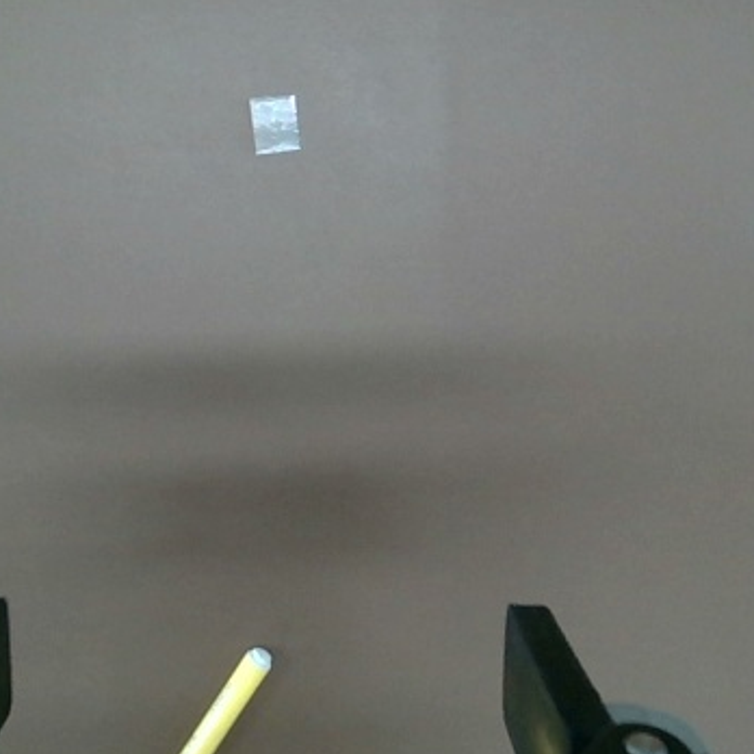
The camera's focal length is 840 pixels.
gripper lateral delta to the yellow pen seen at (202, 746): left 5.3 cm
approach-axis distance from the fingertips to the yellow pen seen at (202, 746): 29.4 cm
Image vertical correction to aim the fingers at the yellow pen seen at (202, 746): down
